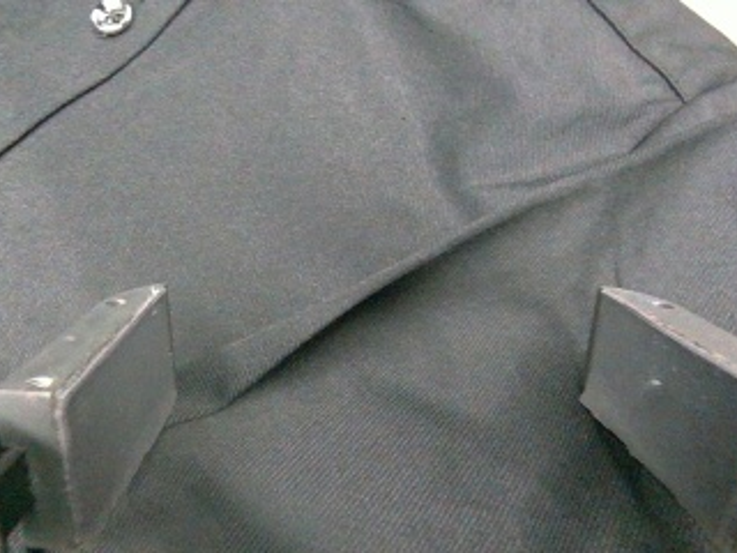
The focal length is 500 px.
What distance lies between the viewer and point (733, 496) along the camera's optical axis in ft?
0.22

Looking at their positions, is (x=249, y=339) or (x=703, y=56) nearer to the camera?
(x=249, y=339)

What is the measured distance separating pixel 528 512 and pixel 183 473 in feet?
0.20

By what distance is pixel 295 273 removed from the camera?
104 millimetres

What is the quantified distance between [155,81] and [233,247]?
0.06 metres

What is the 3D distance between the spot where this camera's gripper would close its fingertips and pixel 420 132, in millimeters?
43

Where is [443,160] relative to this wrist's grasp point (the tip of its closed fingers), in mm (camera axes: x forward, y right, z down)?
(4, 16, -33)

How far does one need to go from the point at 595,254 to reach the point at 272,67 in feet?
0.30

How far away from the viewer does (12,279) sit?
97mm

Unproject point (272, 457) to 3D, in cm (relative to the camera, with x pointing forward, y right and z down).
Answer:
(9.1, -1.8, 3.3)

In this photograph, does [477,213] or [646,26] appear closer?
[477,213]

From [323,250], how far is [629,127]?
0.254ft

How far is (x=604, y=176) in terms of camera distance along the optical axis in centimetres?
11.4

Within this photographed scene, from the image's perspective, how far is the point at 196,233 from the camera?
0.11 metres

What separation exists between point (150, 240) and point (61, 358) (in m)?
0.05

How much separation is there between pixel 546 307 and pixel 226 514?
7.2 cm

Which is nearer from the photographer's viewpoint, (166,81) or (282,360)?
(282,360)

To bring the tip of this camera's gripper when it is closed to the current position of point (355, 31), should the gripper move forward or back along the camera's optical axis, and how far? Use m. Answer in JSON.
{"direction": "forward", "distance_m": 0.023}

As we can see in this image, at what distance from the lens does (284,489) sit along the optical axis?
88mm

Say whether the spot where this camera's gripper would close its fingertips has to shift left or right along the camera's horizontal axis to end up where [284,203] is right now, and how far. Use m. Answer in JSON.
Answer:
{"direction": "left", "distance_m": 0.020}

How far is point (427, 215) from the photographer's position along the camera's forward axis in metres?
0.11

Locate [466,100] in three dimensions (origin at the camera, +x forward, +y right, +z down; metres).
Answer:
(0.127, 0.024, -0.044)

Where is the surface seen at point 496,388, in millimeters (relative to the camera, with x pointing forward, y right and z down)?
(97, 24, 21)

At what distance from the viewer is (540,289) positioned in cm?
10.4

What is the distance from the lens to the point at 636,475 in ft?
0.29
